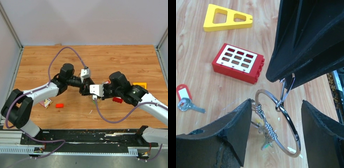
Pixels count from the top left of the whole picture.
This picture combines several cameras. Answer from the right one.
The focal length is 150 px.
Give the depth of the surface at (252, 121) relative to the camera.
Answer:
Around 12.1 inches
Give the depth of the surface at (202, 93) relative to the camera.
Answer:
Around 13.0 inches
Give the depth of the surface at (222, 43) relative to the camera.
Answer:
Around 15.8 inches
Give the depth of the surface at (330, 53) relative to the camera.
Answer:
Around 4.4 inches
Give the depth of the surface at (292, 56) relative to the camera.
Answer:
Around 4.6 inches
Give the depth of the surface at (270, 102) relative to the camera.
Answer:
Around 13.0 inches
